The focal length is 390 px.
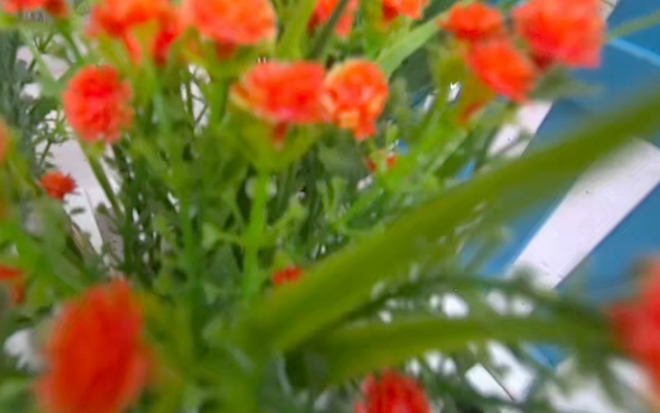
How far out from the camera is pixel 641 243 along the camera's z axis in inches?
6.39

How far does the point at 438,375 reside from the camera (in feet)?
0.237

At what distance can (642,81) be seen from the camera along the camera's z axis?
13.6cm

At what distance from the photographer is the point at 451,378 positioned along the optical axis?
0.076 metres

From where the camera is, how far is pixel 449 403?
0.074 metres
